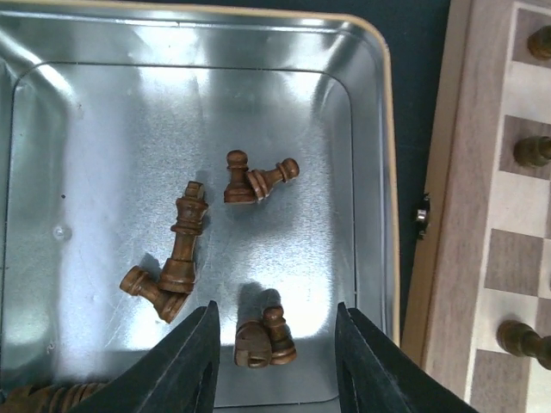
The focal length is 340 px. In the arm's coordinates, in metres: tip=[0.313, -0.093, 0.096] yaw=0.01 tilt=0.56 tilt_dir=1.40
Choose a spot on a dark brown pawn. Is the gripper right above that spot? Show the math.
Dark brown pawn: pixel (284, 352)
Spot straight below the gripper: (261, 287)
Offset right in the image ≈ 0.011 m
Offset up in the image ≈ -0.029 m
Image right, in the arm's axes = (cos(yaw), sin(yaw)) = (cos(0.01), sin(0.01)) = (1.000, 0.010)
Image up, in the arm's axes = (-sin(yaw), cos(yaw)) = (-0.010, 1.000)
Move = offset right × image right + offset up × image up = 0.011 × (1.000, 0.010) + (-0.029) × (-0.010, 1.000) = (0.011, -0.029) m
Goal = tip + move = (0.313, -0.093) + (0.011, -0.029) = (0.324, -0.122) m
Distance to move = √(0.011² + (-0.029)²) = 0.031 m
Lined up (within 0.02 m)? 0.031 ≥ 0.02, so no
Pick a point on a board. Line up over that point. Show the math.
Board: pixel (483, 267)
Spot straight below the gripper: (261, 287)
Offset right in the image ≈ 0.112 m
Offset up in the image ≈ 0.013 m
Image right, in the arm's axes = (cos(yaw), sin(yaw)) = (cos(0.01), sin(0.01)) = (1.000, 0.010)
Image up, in the arm's axes = (-sin(yaw), cos(yaw)) = (-0.010, 1.000)
Move = offset right × image right + offset up × image up = 0.112 × (1.000, 0.010) + 0.013 × (-0.010, 1.000) = (0.112, 0.014) m
Goal = tip + move = (0.313, -0.093) + (0.112, 0.014) = (0.425, -0.079) m
Distance to move = √(0.112² + 0.014²) = 0.113 m
Lined up before moving (within 0.02 m)? 0.113 ≥ 0.02, so no
